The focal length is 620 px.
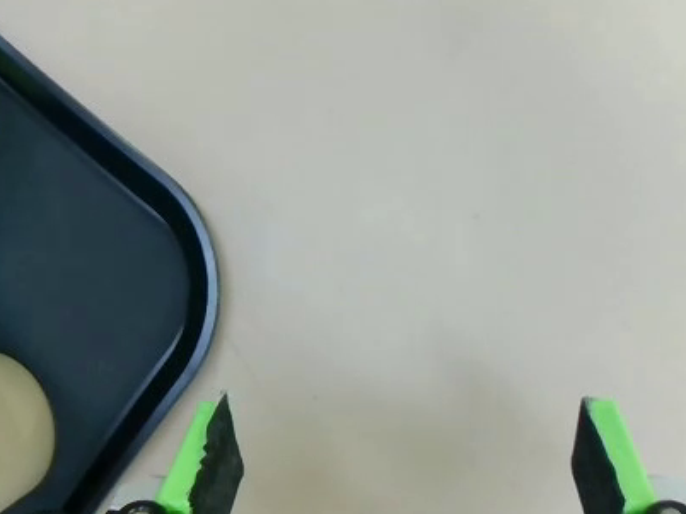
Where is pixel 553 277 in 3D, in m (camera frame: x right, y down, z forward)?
(0.091, 0.009, 0.256)

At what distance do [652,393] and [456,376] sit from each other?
0.309ft

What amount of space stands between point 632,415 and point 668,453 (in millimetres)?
29

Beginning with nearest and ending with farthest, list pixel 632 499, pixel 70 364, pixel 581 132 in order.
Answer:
pixel 632 499 < pixel 70 364 < pixel 581 132

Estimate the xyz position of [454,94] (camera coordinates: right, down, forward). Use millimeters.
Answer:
(49, -72, 265)

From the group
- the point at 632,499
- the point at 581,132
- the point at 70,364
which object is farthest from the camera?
the point at 581,132

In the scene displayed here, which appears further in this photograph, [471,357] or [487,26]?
[487,26]

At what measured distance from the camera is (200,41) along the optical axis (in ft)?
0.861

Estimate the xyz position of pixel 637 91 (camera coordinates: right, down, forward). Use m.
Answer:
(0.143, -0.081, 0.270)

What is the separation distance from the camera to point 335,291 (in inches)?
9.90

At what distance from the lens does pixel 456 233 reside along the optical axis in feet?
0.842

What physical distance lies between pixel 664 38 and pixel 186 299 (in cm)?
26.5

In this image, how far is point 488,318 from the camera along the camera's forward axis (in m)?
0.253

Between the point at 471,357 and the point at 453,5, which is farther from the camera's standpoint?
the point at 453,5

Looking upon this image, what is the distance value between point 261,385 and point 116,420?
0.206 ft

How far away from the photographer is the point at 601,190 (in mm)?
263

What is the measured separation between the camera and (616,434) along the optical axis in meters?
0.116

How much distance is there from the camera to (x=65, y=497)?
9.12 inches

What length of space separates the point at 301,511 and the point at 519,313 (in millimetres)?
123

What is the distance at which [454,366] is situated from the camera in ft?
0.819

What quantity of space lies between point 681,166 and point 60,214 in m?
0.287

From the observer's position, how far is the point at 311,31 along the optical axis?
26.5 cm
